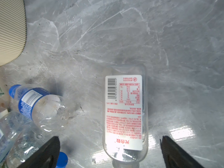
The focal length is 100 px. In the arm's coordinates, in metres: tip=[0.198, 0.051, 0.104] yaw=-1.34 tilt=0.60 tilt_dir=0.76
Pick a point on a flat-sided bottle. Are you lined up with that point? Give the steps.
Flat-sided bottle: at (125, 114)
Going straight down, the gripper lands at: (121, 123)
Gap right in the image ≈ 0.005 m
Gap up in the image ≈ 0.012 m
Image right, in the arm's axes = (cos(yaw), sin(yaw)) = (cos(-1.34), sin(-1.34)) = (0.229, -0.973)
Image up, in the arm's axes = (-sin(yaw), cos(yaw)) = (0.973, 0.229)
Move = gap right * image right + gap up * image up = 0.005 * (0.229, -0.973) + 0.012 * (0.973, 0.229) = (0.013, -0.002) m
New position = tip + move = (0.198, 0.051) + (0.013, -0.002) = (0.211, 0.049) m
Distance to move = sqrt(0.013^2 + (-0.002)^2) = 0.013 m
Lined up (within 0.02 m)? 0.013 < 0.02, so yes
